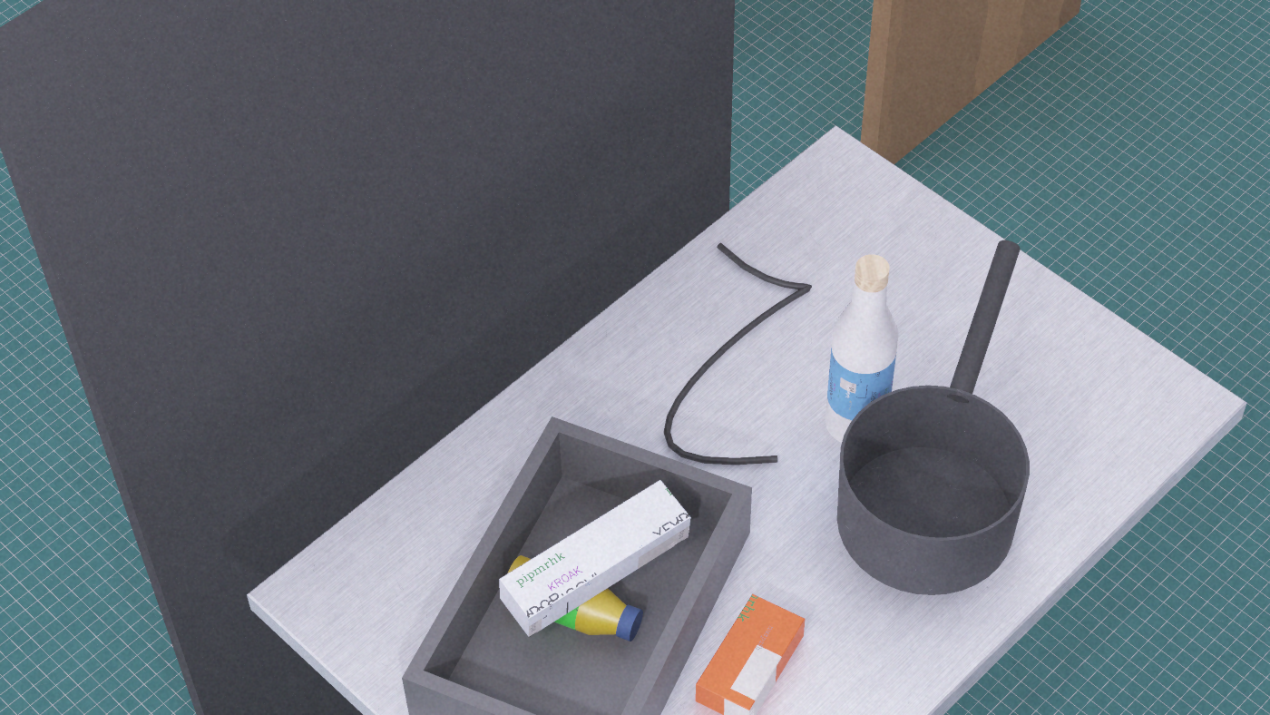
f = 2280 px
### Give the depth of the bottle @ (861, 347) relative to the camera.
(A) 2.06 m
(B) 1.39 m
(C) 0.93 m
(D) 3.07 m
A

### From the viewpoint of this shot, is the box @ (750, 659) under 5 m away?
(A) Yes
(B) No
A

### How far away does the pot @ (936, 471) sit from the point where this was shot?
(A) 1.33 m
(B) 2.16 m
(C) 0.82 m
B

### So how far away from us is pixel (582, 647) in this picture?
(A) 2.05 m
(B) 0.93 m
A

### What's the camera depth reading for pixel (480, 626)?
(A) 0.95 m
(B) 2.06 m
B

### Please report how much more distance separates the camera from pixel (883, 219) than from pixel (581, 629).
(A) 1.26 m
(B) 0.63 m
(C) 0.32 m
C

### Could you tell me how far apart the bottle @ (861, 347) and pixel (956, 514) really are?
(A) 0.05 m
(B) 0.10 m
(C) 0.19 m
C

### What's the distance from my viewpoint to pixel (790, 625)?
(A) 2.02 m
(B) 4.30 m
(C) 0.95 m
A

